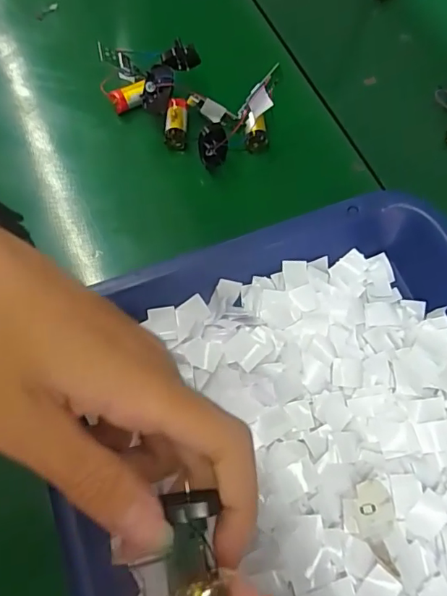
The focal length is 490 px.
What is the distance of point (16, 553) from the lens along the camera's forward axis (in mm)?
399

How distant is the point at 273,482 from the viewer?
0.26m

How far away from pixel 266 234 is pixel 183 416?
0.467 feet

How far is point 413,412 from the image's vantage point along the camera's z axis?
0.880 feet

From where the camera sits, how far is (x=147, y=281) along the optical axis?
0.897 feet

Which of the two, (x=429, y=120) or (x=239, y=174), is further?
(x=239, y=174)

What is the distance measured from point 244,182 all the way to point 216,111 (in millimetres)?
94

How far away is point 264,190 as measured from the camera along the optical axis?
0.42m

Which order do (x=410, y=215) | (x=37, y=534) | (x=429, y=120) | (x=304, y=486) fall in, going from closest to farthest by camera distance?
1. (x=304, y=486)
2. (x=410, y=215)
3. (x=429, y=120)
4. (x=37, y=534)

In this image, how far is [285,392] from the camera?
10.64 inches

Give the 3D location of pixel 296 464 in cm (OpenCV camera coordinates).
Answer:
(3.8, 8.4, 26.0)

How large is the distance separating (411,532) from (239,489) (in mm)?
119

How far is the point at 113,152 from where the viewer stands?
38.4 cm

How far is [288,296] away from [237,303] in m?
0.03

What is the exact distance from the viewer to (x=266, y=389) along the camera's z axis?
265 millimetres

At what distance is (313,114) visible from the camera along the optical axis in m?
0.39

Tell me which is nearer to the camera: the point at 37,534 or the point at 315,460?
the point at 315,460

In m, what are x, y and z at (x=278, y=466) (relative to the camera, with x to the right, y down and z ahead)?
(0.029, 0.085, 0.261)

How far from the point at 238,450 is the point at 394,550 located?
118mm

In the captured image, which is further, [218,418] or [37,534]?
[37,534]

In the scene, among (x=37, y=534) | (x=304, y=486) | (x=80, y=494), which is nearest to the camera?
(x=80, y=494)

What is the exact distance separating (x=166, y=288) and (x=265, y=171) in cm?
18.4

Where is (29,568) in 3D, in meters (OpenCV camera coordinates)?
(-0.146, 0.202, 0.398)
